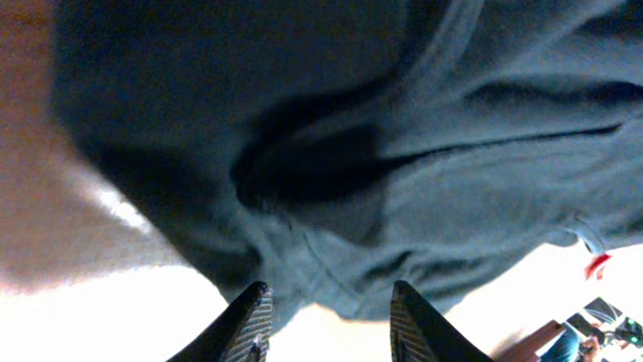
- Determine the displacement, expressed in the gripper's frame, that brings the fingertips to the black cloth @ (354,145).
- 0.009 m right, 0.043 m up, 0.010 m forward
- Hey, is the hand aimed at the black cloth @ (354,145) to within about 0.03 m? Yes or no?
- no
